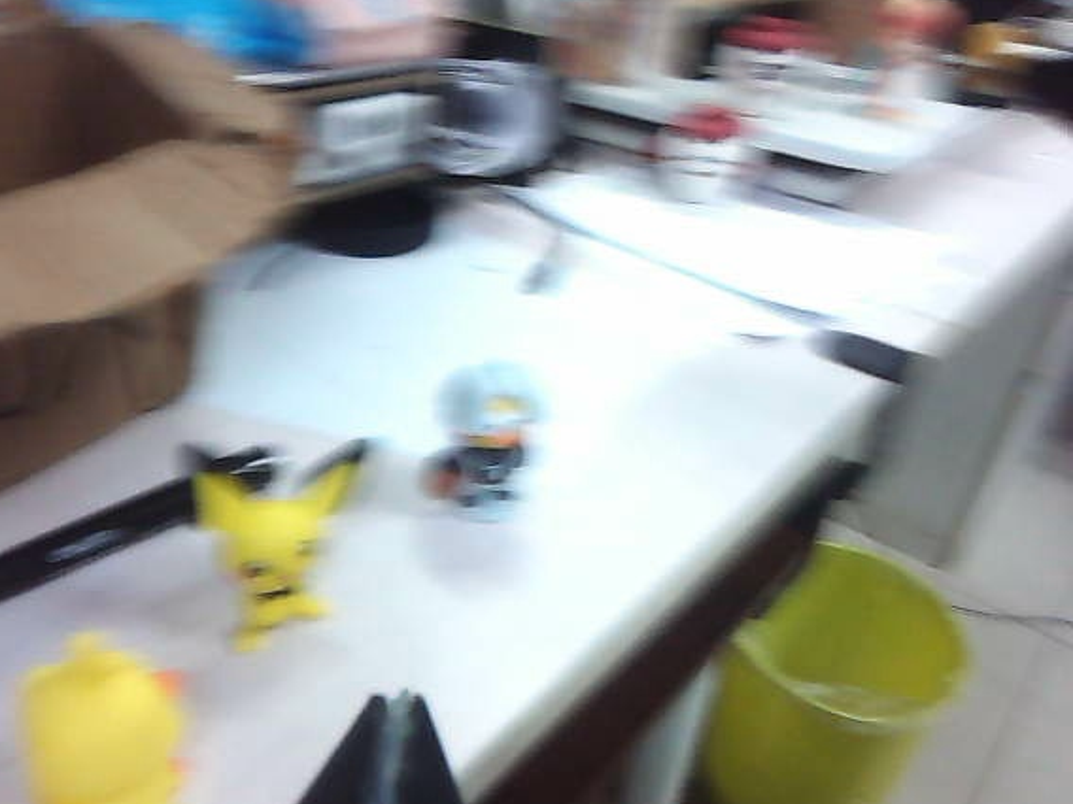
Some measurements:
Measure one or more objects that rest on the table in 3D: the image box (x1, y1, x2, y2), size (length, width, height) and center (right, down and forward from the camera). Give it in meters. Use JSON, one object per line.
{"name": "yellow pikachu figurine", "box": [195, 440, 368, 651], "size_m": [0.056, 0.022, 0.060], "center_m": [-0.080, 0.051, 0.285]}

